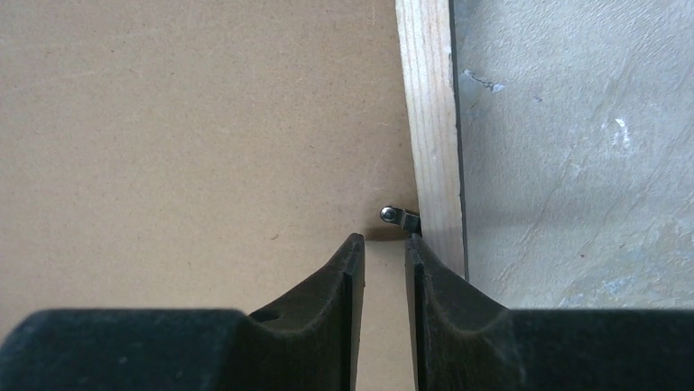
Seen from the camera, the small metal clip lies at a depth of 16 centimetres.
